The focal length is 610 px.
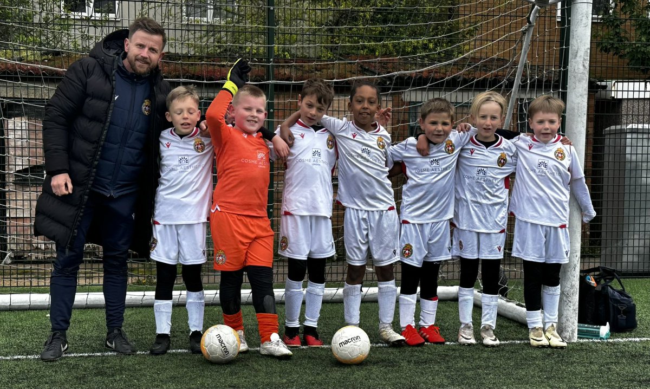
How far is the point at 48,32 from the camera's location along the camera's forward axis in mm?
6000

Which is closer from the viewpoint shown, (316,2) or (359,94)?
(359,94)

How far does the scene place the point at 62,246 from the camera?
156 inches

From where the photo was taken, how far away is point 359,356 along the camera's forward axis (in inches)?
151

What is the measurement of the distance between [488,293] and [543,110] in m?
1.42

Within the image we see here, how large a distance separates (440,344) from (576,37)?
2.51 meters

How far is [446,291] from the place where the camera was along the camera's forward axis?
6.22m

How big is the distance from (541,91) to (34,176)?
5096 millimetres

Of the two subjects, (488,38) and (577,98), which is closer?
(577,98)

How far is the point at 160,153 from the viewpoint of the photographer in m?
4.25

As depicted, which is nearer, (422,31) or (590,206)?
(590,206)

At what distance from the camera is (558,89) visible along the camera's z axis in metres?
5.70

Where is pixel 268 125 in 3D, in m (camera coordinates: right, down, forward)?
(-0.52, -0.64, 5.67)

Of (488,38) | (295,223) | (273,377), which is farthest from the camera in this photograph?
(488,38)

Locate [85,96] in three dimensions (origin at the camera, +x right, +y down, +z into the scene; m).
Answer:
(-1.59, -0.65, 4.04)

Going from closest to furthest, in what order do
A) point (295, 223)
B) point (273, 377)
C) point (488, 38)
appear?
1. point (273, 377)
2. point (295, 223)
3. point (488, 38)

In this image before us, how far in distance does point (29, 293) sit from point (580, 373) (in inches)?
197

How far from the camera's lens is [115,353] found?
4.18m

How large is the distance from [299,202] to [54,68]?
9.22 ft

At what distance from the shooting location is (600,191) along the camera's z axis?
338 inches

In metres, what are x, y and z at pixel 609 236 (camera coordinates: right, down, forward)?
(3.88, 0.57, 8.29)

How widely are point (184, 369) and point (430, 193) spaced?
2.12m

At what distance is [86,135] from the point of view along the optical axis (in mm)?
4008
